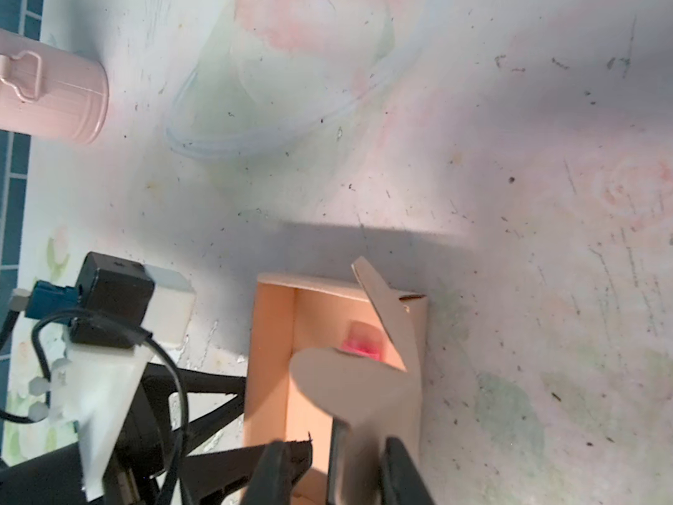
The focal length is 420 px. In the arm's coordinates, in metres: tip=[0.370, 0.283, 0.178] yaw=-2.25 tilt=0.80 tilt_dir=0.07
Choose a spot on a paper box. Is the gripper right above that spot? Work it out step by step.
Paper box: at (286, 411)
Spot straight below the gripper: (500, 341)
Offset right in the picture ~ -0.133 m
Offset up in the picture ~ -0.056 m
Picture right, in the arm's axes = (cos(yaw), sin(yaw)) = (cos(-2.25), sin(-2.25)) = (-0.628, -0.778)
Picture up, in the arm's axes = (-sin(yaw), cos(yaw)) = (0.778, -0.628)
Move = offset right * picture right + offset up * picture up = -0.133 * (-0.628, -0.778) + (-0.056) * (0.778, -0.628) = (0.040, 0.139) m
New position = tip + move = (0.370, 0.283) + (0.040, 0.139) = (0.410, 0.422) m
Distance to move = sqrt(0.040**2 + 0.139**2) = 0.145 m
Lined up (within 0.02 m)? 0.145 >= 0.02, so no
